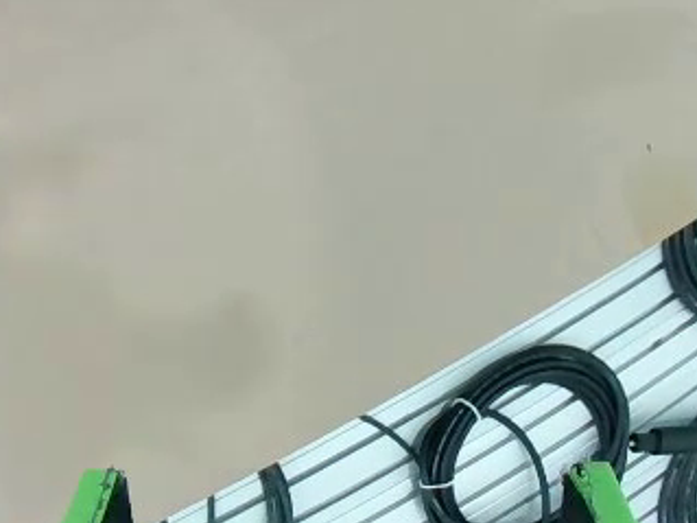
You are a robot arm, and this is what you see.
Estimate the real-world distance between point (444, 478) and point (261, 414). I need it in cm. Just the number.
22.1
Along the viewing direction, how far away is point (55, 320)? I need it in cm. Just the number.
34.2
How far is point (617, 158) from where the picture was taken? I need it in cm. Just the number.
40.1
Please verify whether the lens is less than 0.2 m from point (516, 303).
no
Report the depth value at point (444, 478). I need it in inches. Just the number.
21.6
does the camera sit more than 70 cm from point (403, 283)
no
